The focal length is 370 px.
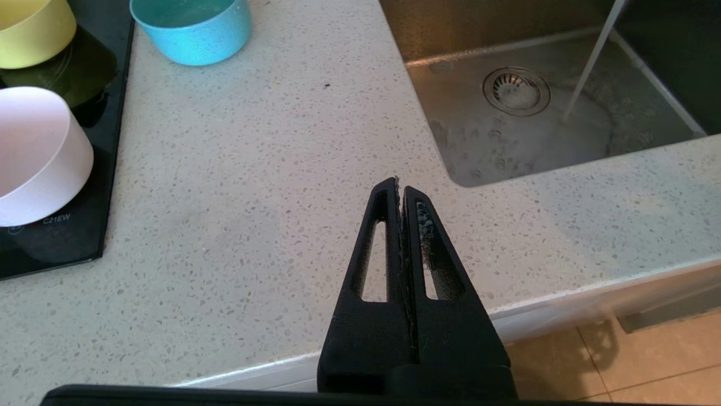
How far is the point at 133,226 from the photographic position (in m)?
0.304

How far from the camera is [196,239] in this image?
29.5 centimetres

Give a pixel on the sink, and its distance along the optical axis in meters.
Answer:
[540,113], 0.648 meters

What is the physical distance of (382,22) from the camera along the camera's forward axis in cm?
41.8

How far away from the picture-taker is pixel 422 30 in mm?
648

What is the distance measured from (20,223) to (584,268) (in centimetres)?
44.0

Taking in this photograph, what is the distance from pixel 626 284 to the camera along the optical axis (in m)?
0.268

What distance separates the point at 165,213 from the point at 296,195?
0.111 m

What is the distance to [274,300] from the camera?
0.883 ft

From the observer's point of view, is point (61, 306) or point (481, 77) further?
point (481, 77)

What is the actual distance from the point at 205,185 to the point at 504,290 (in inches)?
10.16

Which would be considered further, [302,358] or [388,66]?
[388,66]

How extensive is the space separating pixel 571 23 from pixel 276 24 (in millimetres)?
595

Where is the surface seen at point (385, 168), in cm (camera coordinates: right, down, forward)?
(2.1, -3.3, 32.0)

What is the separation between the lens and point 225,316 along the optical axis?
0.265m

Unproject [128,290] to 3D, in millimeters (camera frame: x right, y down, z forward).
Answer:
(-178, 64, 278)

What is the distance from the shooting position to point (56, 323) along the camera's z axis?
0.268 metres

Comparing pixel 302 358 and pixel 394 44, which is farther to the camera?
pixel 394 44
